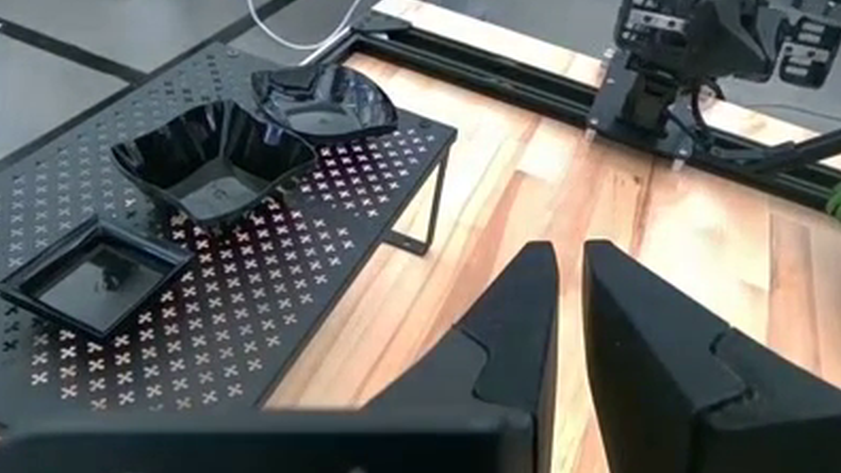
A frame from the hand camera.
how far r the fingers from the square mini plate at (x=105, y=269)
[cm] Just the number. 33.0
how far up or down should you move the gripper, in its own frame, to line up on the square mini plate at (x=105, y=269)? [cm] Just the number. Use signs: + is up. -12.0
